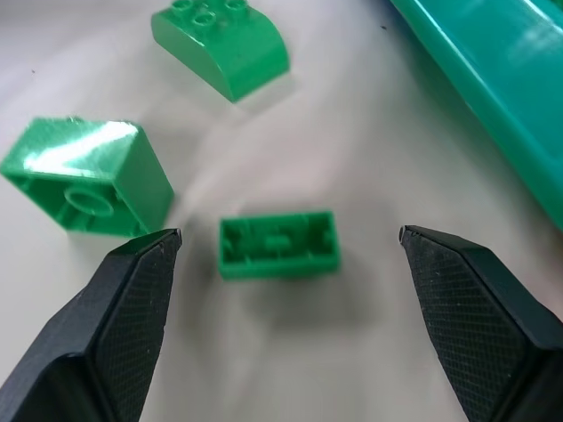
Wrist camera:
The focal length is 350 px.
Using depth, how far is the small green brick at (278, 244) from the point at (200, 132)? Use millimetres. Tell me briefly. Between the small green brick at (278, 244) and the point at (200, 132), the distance is 61 mm.
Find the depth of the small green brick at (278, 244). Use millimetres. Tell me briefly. The small green brick at (278, 244) is at a depth of 101 mm.
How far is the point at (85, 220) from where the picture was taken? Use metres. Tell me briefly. The camera is separated from the point at (85, 220) by 0.110 m.
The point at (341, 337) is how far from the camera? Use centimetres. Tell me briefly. Seen from the camera, the point at (341, 337) lies at a depth of 9.7 cm.
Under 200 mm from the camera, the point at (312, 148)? yes
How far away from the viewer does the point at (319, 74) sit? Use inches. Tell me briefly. The point at (319, 74) has a depth from the camera of 5.8 in.
